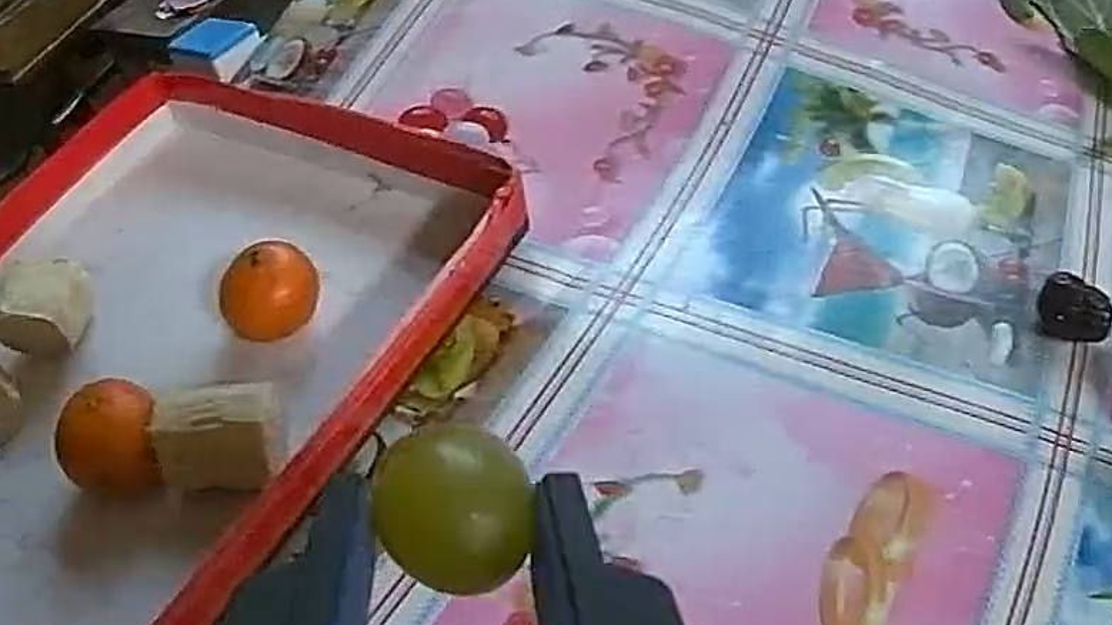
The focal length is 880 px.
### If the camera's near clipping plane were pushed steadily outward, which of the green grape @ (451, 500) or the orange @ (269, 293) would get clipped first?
The green grape.

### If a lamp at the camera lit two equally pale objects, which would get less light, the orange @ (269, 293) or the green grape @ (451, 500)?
The orange.

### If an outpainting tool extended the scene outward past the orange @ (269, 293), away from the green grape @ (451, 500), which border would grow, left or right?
Left.

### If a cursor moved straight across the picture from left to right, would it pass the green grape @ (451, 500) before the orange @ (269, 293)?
No.

